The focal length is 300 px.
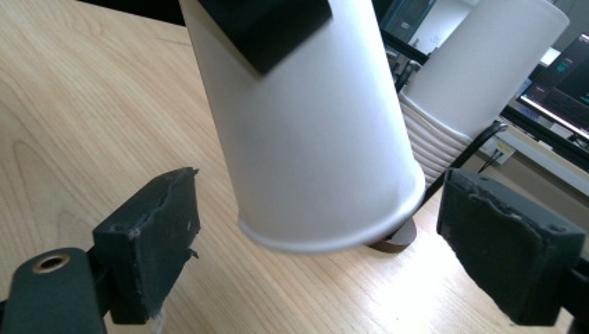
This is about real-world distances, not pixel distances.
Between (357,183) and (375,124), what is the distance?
0.061 feet

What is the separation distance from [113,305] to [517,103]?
1925 mm

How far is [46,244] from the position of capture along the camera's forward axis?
0.134m

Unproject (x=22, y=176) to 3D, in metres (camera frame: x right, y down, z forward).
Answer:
(-0.139, 0.004, 0.154)

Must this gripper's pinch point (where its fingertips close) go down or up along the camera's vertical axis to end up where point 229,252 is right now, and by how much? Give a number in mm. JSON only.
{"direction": "down", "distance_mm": 42}

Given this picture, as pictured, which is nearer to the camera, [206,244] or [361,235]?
[361,235]

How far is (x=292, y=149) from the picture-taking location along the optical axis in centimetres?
8.8

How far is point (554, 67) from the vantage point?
144.6 cm

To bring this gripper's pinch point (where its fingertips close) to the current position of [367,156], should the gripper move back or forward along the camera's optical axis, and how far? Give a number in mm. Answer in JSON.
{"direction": "back", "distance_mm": 20}

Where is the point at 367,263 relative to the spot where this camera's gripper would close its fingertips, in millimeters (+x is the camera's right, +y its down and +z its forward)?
(48, 65, 118)

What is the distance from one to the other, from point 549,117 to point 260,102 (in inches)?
74.84

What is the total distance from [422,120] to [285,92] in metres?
0.166

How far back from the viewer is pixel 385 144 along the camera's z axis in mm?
95

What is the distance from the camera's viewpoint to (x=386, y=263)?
24.2 cm

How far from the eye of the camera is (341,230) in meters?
0.097

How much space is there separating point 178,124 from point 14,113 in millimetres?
104

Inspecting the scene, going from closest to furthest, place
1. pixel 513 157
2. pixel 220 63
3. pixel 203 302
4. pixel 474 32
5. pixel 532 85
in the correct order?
pixel 220 63, pixel 203 302, pixel 474 32, pixel 513 157, pixel 532 85

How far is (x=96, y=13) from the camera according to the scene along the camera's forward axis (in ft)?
1.190

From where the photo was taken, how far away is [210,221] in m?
0.189

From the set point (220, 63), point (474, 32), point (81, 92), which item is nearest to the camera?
point (220, 63)

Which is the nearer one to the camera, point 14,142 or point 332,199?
point 332,199

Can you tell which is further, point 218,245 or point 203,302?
point 218,245

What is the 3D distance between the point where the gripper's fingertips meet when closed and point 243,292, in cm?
8.4

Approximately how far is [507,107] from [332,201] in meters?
1.143

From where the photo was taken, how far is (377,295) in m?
0.207

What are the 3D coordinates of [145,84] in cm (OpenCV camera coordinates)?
(-14.0, -7.9, 28.5)

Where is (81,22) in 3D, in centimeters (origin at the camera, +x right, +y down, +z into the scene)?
(-22.8, -15.6, 32.2)
